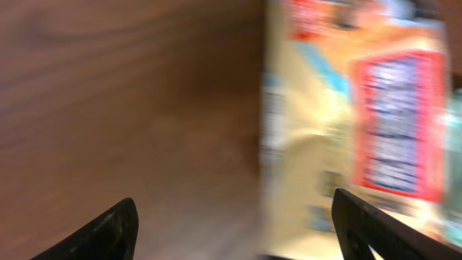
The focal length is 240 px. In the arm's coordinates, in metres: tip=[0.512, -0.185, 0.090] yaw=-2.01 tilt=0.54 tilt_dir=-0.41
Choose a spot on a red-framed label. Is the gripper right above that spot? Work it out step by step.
Red-framed label: pixel (398, 79)
Spot straight below the gripper: (231, 184)
Offset right in the image: about 0.098 m
Offset up in the image: about 0.068 m
Image right, in the arm's axes = (cos(yaw), sin(yaw)) = (cos(-2.01), sin(-2.01)) = (-0.425, -0.905)
Image up, in the arm's axes = (-sin(yaw), cos(yaw)) = (0.905, -0.425)
Move = offset right * image right + offset up * image up = 0.098 * (-0.425, -0.905) + 0.068 * (0.905, -0.425) = (0.020, -0.118) m
Target = tip + move = (0.512, -0.185) + (0.020, -0.118) = (0.532, -0.303) m
Distance to move = sqrt(0.020^2 + (-0.118)^2) = 0.120 m
Lined up (within 0.02 m)? 0.120 >= 0.02, so no
